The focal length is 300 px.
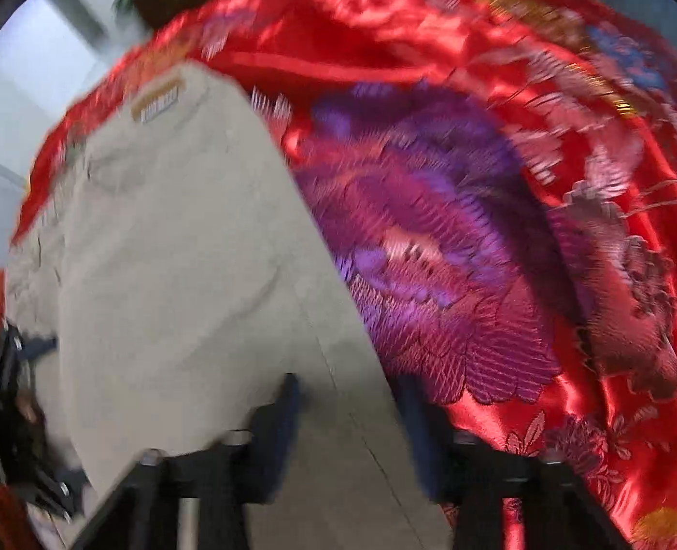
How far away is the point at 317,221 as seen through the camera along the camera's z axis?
0.113m

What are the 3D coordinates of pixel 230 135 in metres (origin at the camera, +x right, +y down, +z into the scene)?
(-0.054, -0.070, 0.127)

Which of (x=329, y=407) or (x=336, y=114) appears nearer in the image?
(x=329, y=407)

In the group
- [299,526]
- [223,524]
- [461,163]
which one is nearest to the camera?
[223,524]

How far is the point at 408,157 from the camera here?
0.386 ft

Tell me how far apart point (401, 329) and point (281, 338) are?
0.043 m

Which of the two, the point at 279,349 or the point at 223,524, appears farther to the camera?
the point at 279,349

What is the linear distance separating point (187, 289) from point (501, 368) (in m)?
0.125

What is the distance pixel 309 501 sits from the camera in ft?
0.268

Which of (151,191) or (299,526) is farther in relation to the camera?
(151,191)

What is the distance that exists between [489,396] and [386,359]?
0.140ft

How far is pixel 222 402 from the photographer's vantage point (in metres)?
0.093

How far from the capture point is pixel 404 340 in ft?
0.330

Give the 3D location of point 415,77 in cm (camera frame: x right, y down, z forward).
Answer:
(4.0, -10.8, 13.0)

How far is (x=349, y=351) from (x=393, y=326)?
1.8 cm

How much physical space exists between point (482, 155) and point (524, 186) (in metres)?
0.024

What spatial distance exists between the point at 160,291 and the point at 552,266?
163mm

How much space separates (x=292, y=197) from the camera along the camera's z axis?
11.5cm

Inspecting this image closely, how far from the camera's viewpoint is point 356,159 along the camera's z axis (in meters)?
0.119

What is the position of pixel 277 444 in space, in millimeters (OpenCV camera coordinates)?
(-17, 47, 71)

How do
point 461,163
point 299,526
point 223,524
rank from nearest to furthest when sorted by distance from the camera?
point 223,524
point 299,526
point 461,163

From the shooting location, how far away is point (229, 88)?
0.136 metres

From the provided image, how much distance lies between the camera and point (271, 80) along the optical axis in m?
0.137
